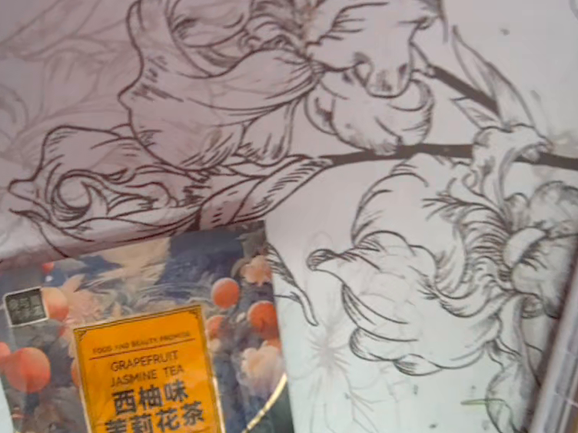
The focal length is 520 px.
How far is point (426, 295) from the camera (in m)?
0.16
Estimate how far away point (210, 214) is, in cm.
14.8
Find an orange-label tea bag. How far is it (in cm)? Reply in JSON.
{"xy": [148, 394], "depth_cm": 14.5}
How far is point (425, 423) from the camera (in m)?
0.16
